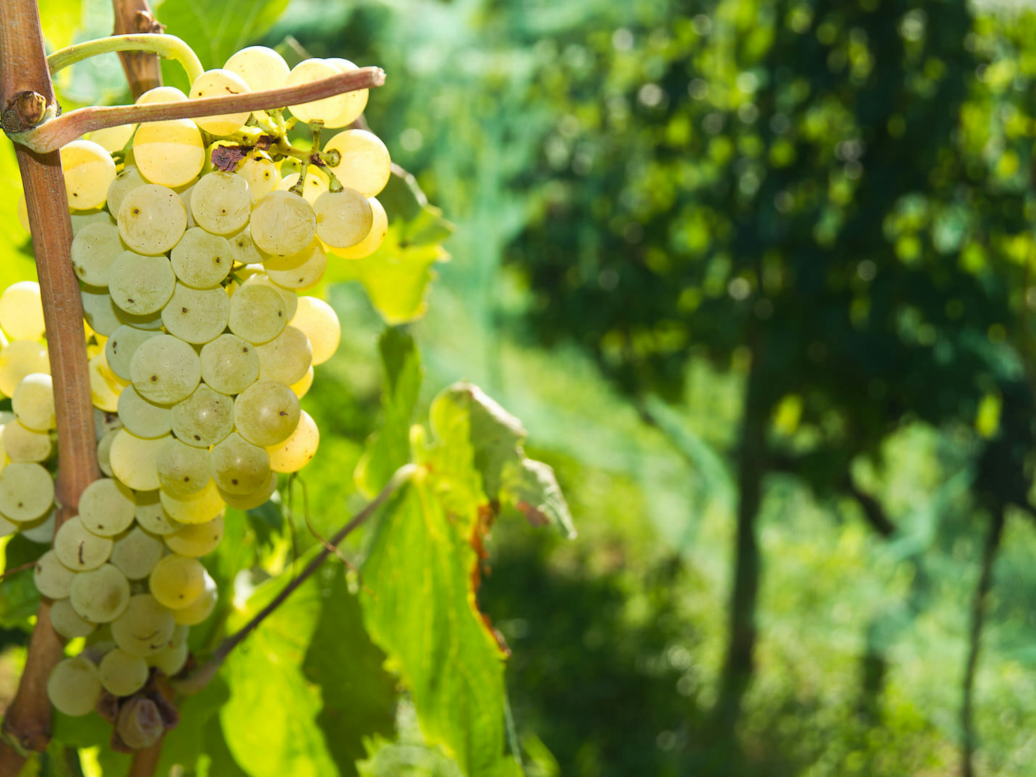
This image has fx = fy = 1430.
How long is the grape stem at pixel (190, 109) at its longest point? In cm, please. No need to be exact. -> 8 cm.
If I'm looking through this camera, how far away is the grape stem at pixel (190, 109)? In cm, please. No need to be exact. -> 29 cm.
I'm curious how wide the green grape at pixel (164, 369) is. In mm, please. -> 16 mm.
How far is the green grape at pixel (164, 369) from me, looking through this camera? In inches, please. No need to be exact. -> 13 in.
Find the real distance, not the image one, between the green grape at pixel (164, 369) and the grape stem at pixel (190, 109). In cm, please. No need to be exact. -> 7 cm.
